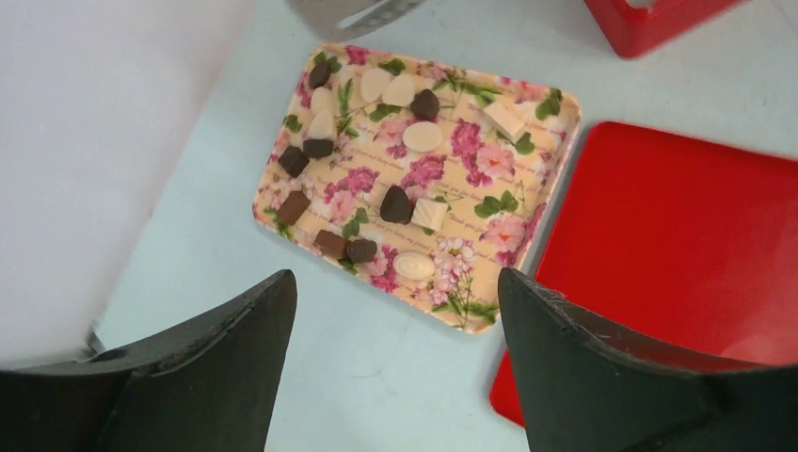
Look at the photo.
If I push the red lid from its right side, will it move away from the centre or toward the centre of the photo?
toward the centre
Hit the red lid sideways toward the nearest side edge of the frame. Which way is that, left or right?
right
